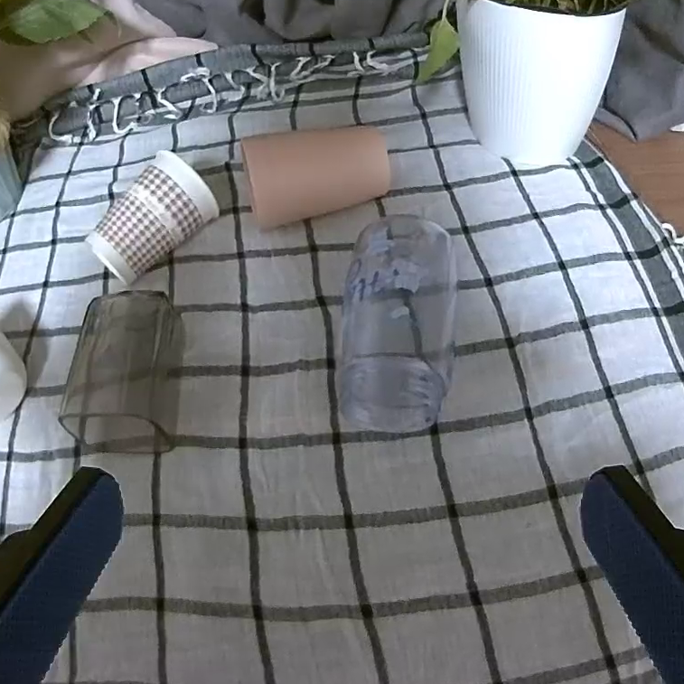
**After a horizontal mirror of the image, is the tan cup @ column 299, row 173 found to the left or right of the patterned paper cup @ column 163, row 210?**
Left

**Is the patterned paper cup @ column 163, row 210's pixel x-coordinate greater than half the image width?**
No

